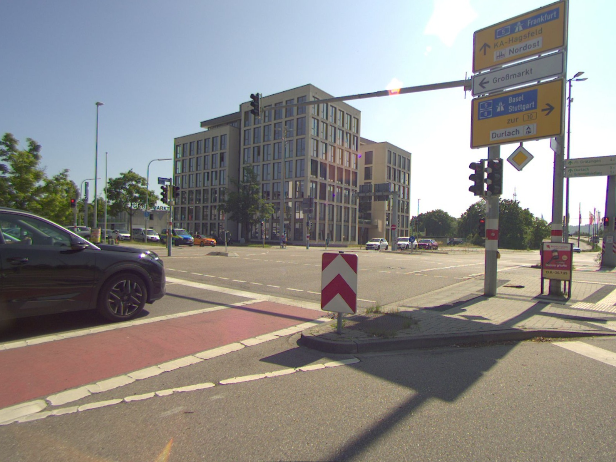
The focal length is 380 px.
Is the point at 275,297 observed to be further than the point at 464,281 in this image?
No

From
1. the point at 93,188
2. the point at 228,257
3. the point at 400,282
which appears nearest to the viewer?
the point at 400,282

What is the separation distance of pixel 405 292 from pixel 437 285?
1.71 metres

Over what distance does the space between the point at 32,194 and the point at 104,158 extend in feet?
49.4

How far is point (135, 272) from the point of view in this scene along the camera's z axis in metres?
6.22

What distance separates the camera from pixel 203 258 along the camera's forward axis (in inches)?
634

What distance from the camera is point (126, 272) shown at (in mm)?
5917

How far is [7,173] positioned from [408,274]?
26047 mm

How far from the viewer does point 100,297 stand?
5.62 meters

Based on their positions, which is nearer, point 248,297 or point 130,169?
point 248,297

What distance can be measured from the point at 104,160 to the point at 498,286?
125 ft

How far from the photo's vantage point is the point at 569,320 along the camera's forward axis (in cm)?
625

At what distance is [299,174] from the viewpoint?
65.4 meters

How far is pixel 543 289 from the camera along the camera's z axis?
9262 millimetres

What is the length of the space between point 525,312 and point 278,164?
63559 mm

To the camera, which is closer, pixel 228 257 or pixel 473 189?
pixel 473 189

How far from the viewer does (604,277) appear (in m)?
12.7

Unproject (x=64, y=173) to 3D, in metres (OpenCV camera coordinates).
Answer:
(-16.22, -3.66, 25.20)

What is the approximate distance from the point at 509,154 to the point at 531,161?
500 mm

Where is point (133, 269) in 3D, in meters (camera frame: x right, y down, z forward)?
(-2.86, 0.61, 6.17)

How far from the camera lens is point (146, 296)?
6.23 m

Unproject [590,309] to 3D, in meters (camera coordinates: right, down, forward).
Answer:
(5.42, 1.44, 7.29)

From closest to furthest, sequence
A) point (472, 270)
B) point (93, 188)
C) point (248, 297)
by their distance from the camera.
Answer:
point (248, 297) → point (472, 270) → point (93, 188)
